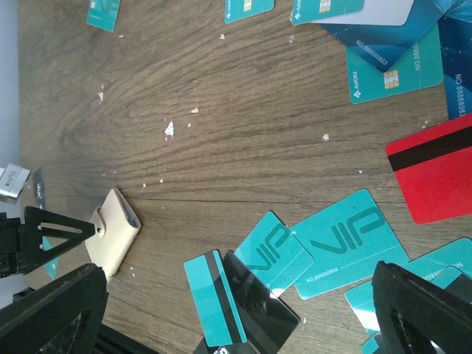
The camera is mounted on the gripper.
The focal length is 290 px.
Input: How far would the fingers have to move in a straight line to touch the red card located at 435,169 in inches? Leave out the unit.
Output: 5.8
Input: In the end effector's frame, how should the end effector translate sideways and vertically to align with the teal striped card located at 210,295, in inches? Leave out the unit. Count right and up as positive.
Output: [-1.1, -6.1]
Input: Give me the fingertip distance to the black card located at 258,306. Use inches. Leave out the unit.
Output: 6.8
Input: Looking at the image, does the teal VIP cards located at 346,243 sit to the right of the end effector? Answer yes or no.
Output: yes
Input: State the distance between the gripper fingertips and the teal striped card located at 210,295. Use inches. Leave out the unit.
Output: 8.1
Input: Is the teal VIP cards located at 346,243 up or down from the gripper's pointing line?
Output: down
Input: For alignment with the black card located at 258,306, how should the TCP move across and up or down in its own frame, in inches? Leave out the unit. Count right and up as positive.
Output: [0.7, -5.3]
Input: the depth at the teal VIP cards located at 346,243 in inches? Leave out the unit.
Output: 8.0
